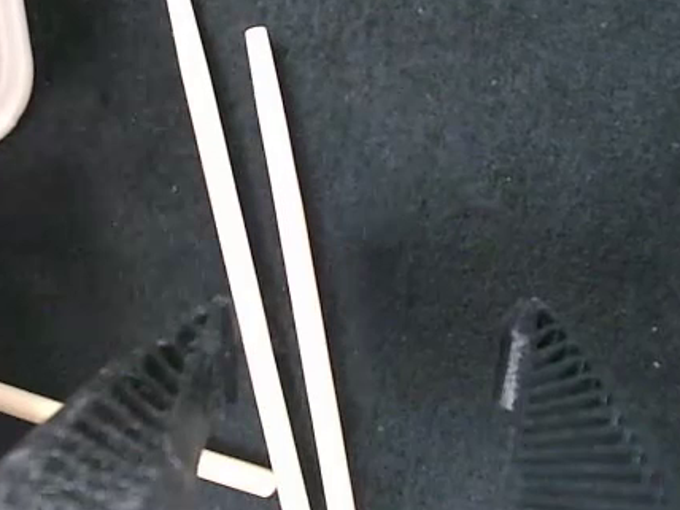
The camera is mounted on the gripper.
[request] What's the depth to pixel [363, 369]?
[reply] About 15.5 centimetres.
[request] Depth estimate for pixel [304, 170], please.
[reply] About 15.2 centimetres.
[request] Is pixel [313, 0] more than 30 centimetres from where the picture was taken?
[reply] No.
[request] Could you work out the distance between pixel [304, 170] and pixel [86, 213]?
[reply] About 4.9 centimetres.
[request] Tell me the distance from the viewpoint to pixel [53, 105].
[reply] About 15.3 centimetres.
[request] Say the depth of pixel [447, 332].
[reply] About 15.4 centimetres.
